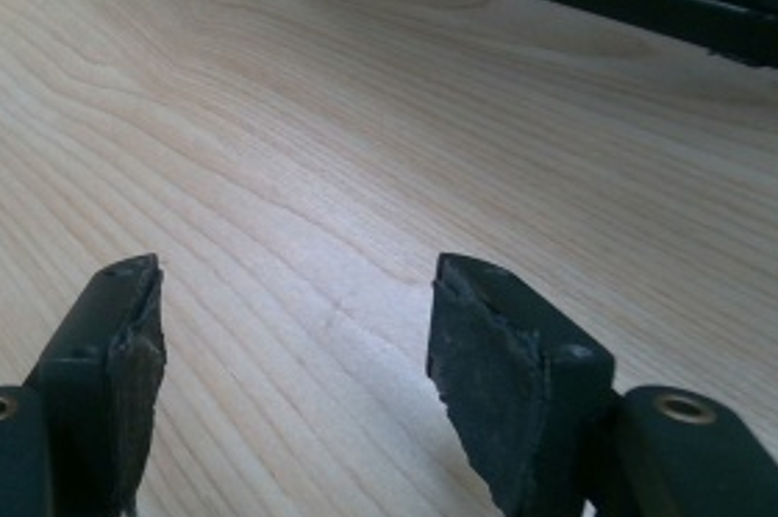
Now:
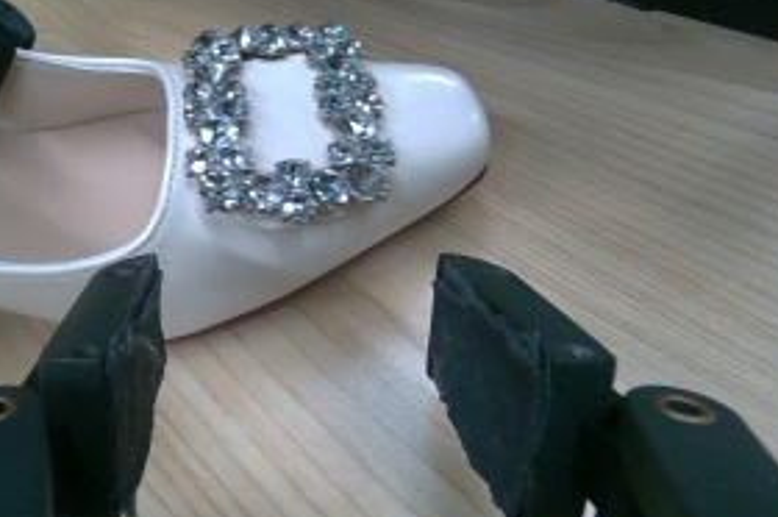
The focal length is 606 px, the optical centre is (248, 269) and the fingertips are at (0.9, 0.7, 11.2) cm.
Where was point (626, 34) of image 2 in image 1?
[731, 93]
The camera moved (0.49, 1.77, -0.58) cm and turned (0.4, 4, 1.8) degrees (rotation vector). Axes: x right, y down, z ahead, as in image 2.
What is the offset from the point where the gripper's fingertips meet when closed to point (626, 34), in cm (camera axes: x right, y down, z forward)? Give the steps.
Same point in image 1: (731, 93)
Lens distortion: small
Corrected for the turn = (731, 93) rotated by (-0.4, -4, -1.8) degrees = (659, 93)
Parallax in y = 93 - 34 = 59 px
Pixels from centre = 93 - 269 = -176 px
Depth = (focal length * move down - pixels from centre * move ahead) / parallax = (606 * 1.77 - (-176) * (-0.58)) / 59 = (1072.62 - 102.08) / 59 = 970.54 / 59 = 16.4 cm
Right of the camera = (x - centre x) * depth / focal length = (626 - 248) * 16.4 / 606 = 10.2 cm
Down from the camera = (y - centre y) * depth / focal length = (34 - 269) * 16.4 / 606 = -6.4 cm
Offset = (right, down, depth) - fingertips = (10.2, -6.4, 16.4) - (0.9, 0.7, 11.2) = (9.3, -7.1, 5.2) cm
If I closed now, would that point be between the fingertips? no
